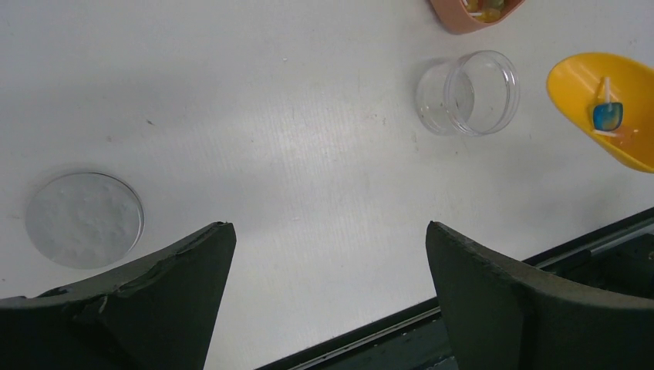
- TCP approach offset of the yellow scoop (millimeters): 140
- the yellow scoop L/R of the gripper: right
